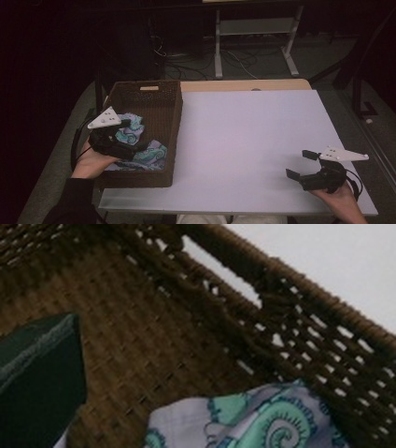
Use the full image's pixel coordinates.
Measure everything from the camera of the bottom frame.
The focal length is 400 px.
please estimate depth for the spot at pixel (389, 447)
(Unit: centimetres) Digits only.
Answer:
21.1
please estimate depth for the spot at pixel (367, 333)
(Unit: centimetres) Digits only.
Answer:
17.4
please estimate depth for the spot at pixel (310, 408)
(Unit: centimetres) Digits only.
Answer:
22.4
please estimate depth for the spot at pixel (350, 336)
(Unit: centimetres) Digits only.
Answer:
19.0
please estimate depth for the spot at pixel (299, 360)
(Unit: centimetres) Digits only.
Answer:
23.1
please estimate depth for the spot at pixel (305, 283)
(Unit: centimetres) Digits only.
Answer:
19.3
